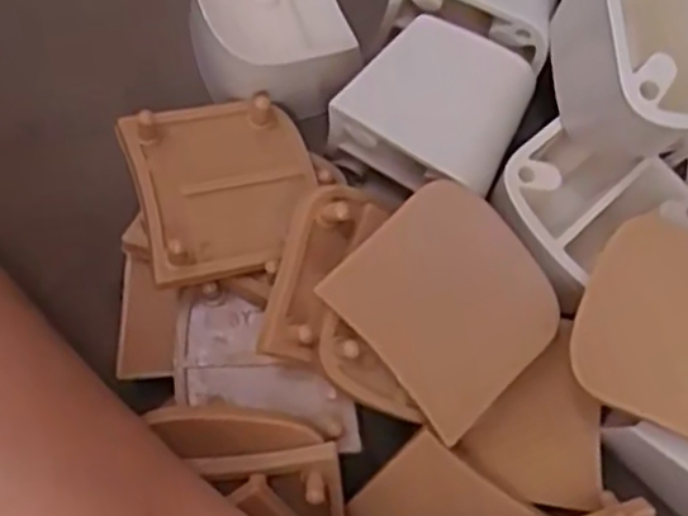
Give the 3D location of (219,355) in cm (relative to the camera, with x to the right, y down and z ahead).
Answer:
(-3.5, 2.8, 24.9)

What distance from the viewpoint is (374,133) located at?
23.7 centimetres

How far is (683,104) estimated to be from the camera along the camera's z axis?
20.8cm

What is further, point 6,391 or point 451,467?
point 451,467

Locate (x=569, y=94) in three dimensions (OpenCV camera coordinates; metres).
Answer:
(0.062, -0.045, 0.245)

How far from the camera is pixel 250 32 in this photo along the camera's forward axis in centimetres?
24.6

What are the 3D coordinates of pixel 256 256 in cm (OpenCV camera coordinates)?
(-2.4, 0.0, 24.0)

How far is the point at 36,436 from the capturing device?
0.575ft

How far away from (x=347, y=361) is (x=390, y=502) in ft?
0.137

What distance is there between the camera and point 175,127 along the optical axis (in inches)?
10.04

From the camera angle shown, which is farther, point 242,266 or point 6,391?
point 242,266

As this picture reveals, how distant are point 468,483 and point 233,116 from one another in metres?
0.123

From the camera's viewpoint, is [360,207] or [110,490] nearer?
[110,490]

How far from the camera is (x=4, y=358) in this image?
0.607 ft

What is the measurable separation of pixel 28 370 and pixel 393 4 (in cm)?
14.2

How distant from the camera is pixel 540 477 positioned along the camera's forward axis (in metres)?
0.239

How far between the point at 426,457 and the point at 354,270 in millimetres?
54

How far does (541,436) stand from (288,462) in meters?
0.069

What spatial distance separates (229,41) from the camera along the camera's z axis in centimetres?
24.3

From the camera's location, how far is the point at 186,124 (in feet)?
0.842

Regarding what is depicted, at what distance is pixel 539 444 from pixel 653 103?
9.5 cm
